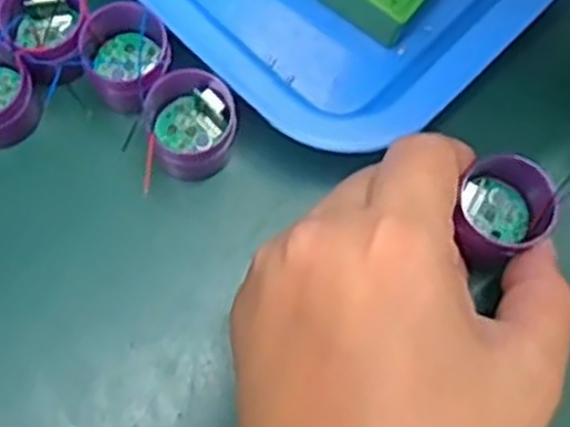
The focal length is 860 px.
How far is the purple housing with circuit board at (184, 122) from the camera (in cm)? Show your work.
Edges: (190, 67), (190, 181)
Real span ~ 3.9 cm
Span in the image = 181 - 67 = 114 px
Distance = focal length * real span / span in the image = 860 * 3.9 / 114 = 29.4 cm
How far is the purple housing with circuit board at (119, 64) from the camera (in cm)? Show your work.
Edges: (125, 0), (125, 114)
Real span ~ 3.9 cm
Span in the image = 114 - 0 = 114 px
Distance = focal length * real span / span in the image = 860 * 3.9 / 114 = 29.4 cm
